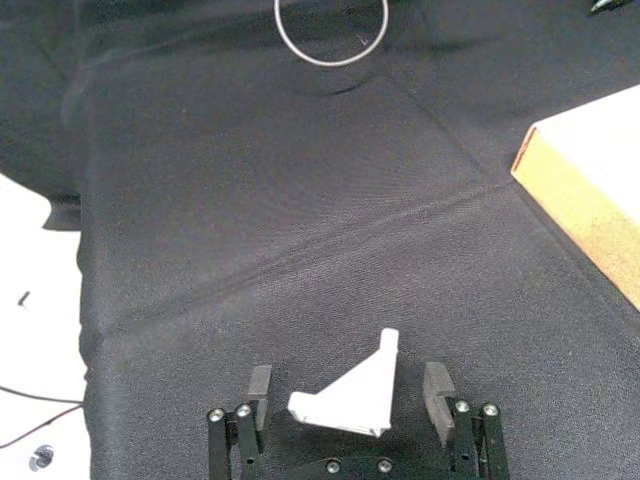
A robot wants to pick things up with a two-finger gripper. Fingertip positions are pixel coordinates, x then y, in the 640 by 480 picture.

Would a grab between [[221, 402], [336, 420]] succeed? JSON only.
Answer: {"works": false, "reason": "finger_hits_object"}

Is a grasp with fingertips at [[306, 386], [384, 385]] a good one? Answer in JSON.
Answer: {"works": false, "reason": "finger_hits_object"}

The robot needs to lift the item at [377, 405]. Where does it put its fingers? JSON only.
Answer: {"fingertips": [[277, 383], [414, 388]]}

